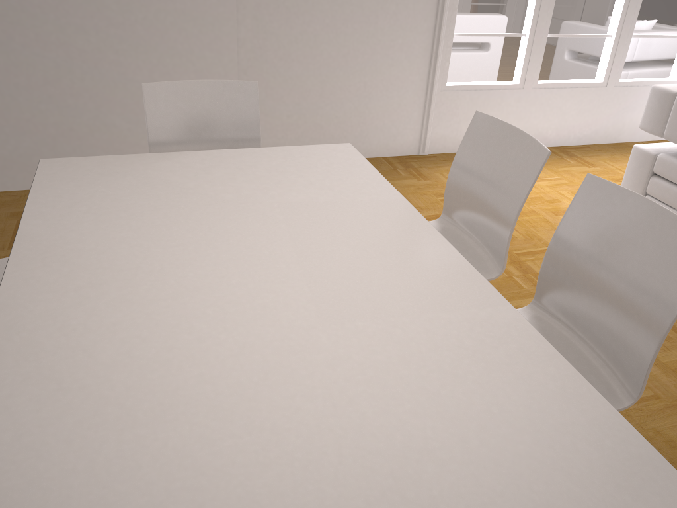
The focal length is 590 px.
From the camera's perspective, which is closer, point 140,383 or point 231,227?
point 140,383

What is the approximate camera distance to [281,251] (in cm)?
164

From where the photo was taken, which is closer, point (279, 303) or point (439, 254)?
point (279, 303)

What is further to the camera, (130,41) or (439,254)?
(130,41)

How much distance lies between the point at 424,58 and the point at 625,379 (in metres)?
3.11

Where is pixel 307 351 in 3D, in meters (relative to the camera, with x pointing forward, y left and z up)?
(1.27, 0.07, -0.24)

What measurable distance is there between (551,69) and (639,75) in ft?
2.95

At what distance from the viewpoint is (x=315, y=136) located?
4218 mm

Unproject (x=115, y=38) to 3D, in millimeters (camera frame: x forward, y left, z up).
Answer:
(3354, 1277, 1165)

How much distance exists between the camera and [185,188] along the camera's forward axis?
198cm

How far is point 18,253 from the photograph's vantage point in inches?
61.1

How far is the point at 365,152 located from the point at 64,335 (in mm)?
3357

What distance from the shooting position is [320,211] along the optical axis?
1887 mm

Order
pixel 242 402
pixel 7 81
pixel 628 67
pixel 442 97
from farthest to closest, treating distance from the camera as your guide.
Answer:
1. pixel 628 67
2. pixel 442 97
3. pixel 7 81
4. pixel 242 402

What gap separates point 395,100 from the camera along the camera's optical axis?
4288mm

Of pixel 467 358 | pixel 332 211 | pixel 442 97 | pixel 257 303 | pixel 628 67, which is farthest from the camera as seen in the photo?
pixel 628 67

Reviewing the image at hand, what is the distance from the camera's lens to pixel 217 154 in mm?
2284

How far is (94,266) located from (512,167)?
4.64 ft

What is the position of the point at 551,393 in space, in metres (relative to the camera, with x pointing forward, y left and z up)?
(1.19, -0.43, -0.31)

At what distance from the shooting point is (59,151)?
3551 millimetres

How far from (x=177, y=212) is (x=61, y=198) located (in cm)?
39

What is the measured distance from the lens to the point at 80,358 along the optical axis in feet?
3.95

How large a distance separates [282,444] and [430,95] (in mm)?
3682
